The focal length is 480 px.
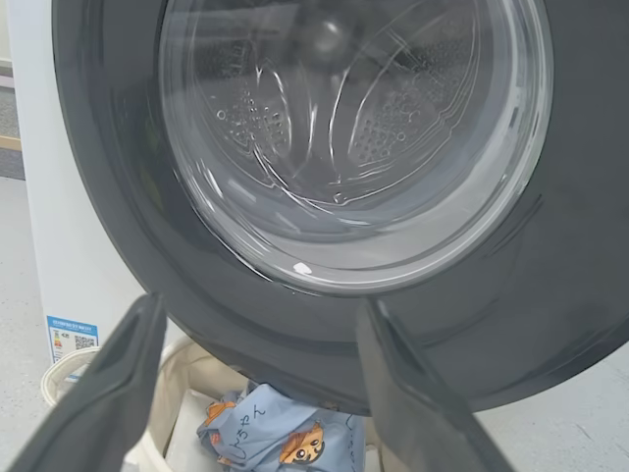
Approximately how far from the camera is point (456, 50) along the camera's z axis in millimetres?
427

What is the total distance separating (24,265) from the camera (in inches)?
35.97

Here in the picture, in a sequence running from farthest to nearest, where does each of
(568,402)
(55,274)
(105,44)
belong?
(568,402) > (55,274) > (105,44)

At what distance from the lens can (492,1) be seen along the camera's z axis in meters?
0.386

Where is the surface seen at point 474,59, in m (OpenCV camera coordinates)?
(0.135, -0.148, 0.421)

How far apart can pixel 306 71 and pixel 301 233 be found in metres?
0.162

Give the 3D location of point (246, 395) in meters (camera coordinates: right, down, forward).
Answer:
(-0.063, 0.153, 0.451)

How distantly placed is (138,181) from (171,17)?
0.154 metres

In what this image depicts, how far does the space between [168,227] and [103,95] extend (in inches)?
5.44

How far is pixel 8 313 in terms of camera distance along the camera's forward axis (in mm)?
796

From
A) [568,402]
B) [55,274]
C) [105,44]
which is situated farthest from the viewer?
[568,402]

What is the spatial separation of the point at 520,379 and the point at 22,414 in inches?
24.97

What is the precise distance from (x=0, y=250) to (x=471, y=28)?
3.145 ft

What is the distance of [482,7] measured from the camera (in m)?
0.395

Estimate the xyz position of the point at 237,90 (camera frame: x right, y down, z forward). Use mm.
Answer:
(-74, -141, 473)

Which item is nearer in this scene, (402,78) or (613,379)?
(402,78)

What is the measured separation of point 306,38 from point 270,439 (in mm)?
366

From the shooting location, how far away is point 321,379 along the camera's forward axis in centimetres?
42.9

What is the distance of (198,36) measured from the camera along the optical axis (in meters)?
0.439

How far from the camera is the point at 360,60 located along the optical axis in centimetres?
45.4

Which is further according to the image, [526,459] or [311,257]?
[526,459]

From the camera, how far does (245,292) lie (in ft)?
1.593

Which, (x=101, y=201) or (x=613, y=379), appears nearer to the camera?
(x=101, y=201)
